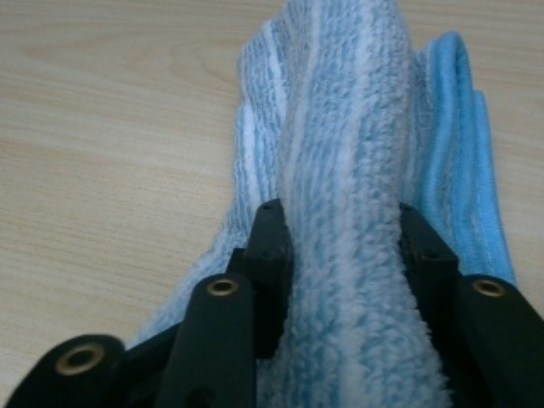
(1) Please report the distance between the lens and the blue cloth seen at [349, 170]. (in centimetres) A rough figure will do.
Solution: 8 cm
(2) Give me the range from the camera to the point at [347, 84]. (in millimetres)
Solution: 85 mm
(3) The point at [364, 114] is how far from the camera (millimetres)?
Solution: 81 mm
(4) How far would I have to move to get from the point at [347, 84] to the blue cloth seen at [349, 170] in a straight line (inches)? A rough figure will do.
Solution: 1 in
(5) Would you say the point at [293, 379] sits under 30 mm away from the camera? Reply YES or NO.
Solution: NO
